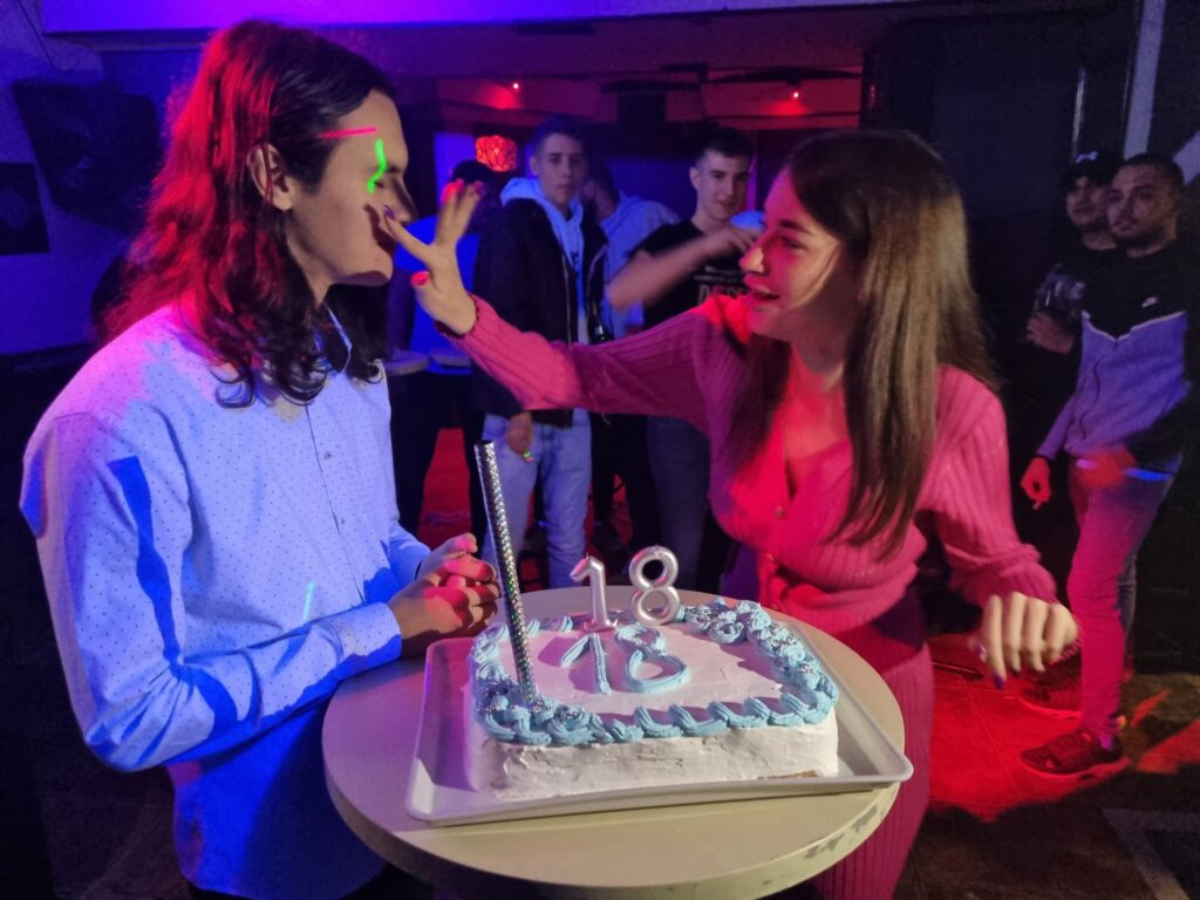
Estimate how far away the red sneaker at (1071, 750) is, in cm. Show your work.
Opposite edges: (1036, 772), (1118, 738)
Actual size parallel to the image plane ≈ 25.8 cm
Size in pixels = √((1118 - 1036)² + (772 - 738)²) = 89 px
Focal length ≈ 900 px
Depth = focal length · actual size / size in pixels = 900 · 25.8 / 89 = 260.9 cm
